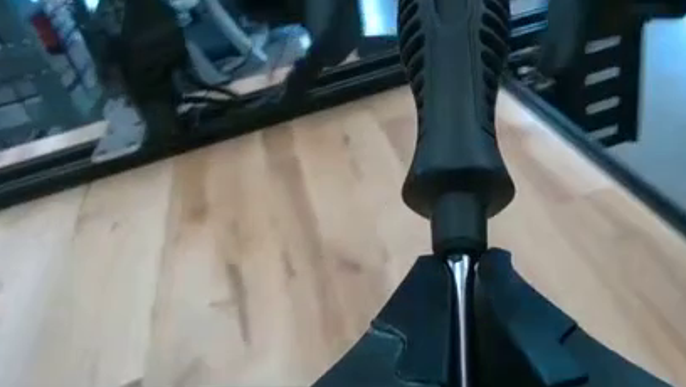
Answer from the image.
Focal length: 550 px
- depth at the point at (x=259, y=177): 58.7 cm
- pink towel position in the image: pink towel not found
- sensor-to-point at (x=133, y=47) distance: 57.9 cm
